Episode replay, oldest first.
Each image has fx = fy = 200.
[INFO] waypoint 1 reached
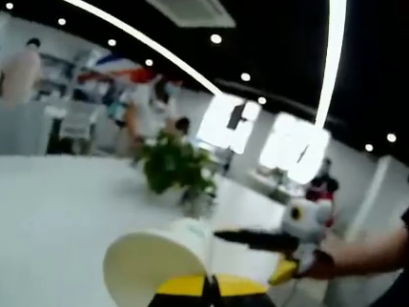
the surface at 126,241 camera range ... 0.3 ft.
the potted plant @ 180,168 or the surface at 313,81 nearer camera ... The potted plant @ 180,168.
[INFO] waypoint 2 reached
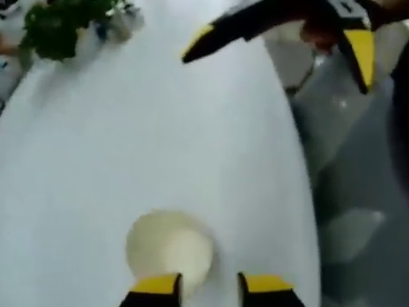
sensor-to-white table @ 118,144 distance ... 1.1 ft.
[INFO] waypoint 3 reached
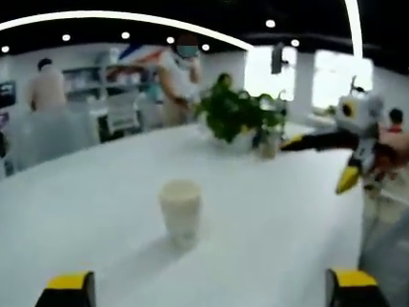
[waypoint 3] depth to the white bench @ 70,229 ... 1.2 ft.
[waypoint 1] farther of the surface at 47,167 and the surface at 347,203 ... The surface at 347,203.
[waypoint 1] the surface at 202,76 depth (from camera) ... 17.2 ft.
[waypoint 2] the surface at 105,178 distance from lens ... 1.0 ft.
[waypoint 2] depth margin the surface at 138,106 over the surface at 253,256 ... 0.5 ft.
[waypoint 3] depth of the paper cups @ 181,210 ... 1.0 ft.
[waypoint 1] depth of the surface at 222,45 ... 12.1 ft.
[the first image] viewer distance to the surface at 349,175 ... 13.4 ft.
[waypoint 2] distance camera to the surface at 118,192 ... 1.0 ft.
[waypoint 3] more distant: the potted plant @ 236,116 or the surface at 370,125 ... The potted plant @ 236,116.
